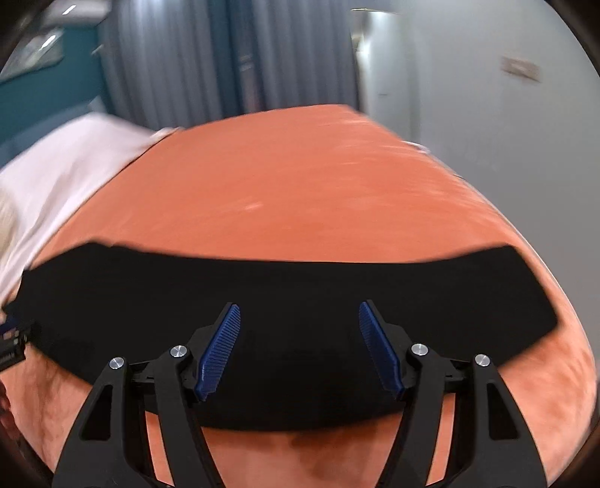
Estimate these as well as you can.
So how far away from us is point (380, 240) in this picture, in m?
The estimated depth of point (380, 240) from the camera is 0.232 m.
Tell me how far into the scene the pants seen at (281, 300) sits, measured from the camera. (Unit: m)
In camera coordinates, the pants seen at (281, 300) has a depth of 0.182 m.
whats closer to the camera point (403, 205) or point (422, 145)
Of the two, point (403, 205) and point (422, 145), the one nearest the camera is point (403, 205).
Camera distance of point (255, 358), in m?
Relative to the camera, point (255, 358) sits at a depth of 0.147 m.
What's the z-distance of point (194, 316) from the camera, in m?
Looking through the camera, point (194, 316) is about 0.177 m away.
